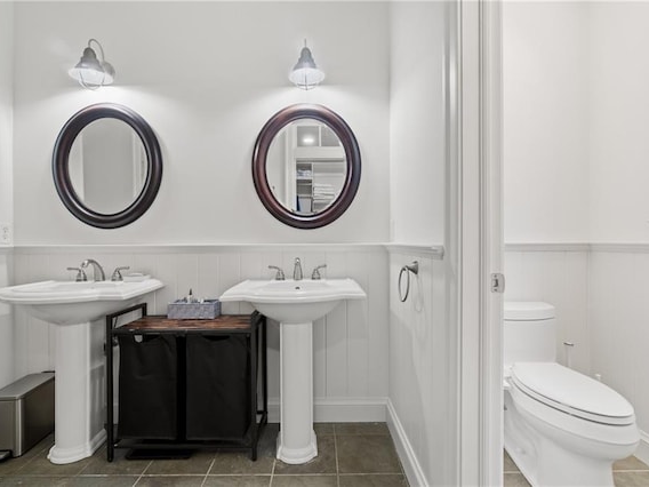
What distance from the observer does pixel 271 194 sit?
7.23 ft

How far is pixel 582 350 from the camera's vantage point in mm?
2102

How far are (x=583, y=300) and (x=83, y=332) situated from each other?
2.68 m

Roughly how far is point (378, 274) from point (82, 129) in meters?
1.96

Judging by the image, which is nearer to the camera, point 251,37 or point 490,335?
point 490,335

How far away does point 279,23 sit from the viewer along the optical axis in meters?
2.24

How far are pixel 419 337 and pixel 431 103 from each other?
92 centimetres

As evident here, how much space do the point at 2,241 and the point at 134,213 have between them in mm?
748

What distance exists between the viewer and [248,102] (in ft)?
7.35

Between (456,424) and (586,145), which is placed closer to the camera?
(456,424)

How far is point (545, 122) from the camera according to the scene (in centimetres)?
211

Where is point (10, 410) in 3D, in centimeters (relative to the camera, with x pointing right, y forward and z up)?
(-155, 184, -83)

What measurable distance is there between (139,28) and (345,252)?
1.82m

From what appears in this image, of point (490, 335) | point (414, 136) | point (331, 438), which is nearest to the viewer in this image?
point (490, 335)

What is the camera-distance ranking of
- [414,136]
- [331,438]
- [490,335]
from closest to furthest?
[490,335] → [414,136] → [331,438]

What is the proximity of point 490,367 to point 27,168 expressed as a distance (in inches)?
105

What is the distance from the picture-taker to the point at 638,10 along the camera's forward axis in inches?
72.8

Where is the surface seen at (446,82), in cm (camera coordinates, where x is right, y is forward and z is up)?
(39, 118, 51)

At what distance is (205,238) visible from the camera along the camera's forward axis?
2.24 metres

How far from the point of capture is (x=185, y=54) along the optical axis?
7.36 ft

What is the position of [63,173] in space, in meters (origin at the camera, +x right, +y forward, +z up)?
(-1.54, 2.20, 0.42)

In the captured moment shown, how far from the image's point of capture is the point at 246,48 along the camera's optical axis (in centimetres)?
224
